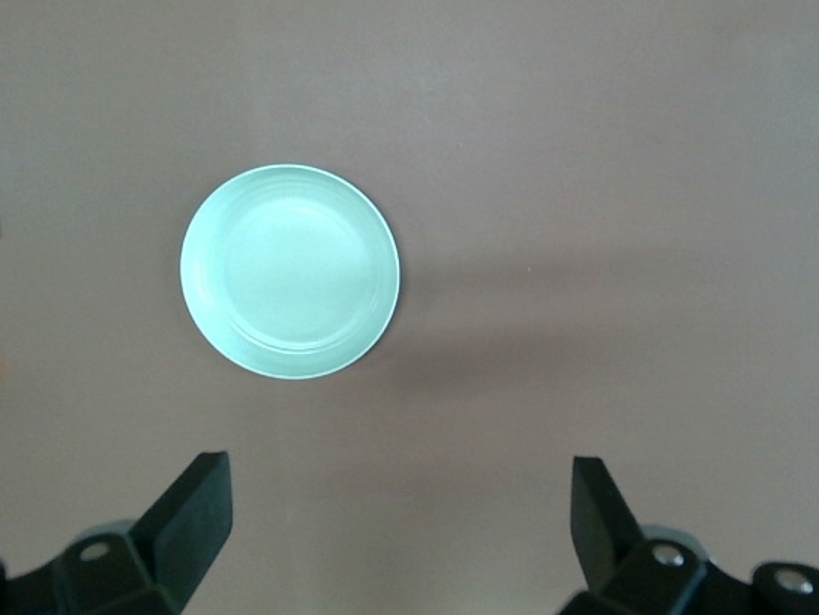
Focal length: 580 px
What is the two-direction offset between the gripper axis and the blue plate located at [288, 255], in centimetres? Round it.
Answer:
left 13 / up 2
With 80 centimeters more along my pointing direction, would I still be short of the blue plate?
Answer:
No.
